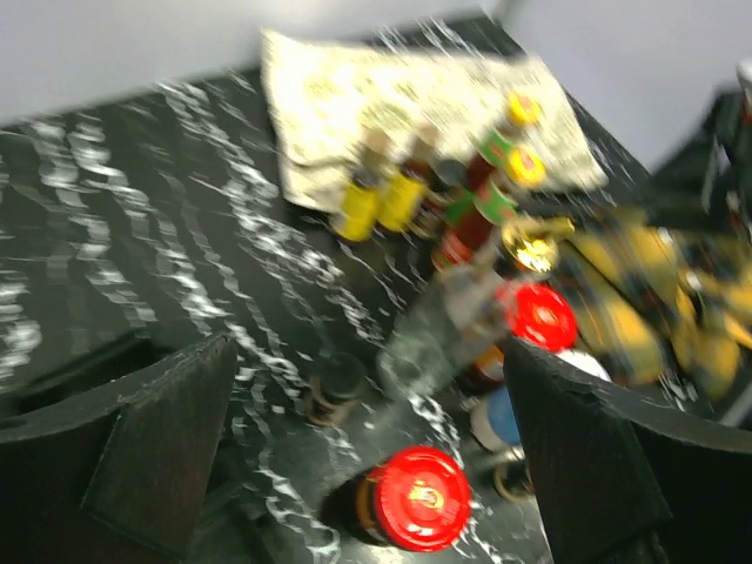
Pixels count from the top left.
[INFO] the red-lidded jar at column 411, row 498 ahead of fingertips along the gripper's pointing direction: 0.7 centimeters.
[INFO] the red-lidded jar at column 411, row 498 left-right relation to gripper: Right.
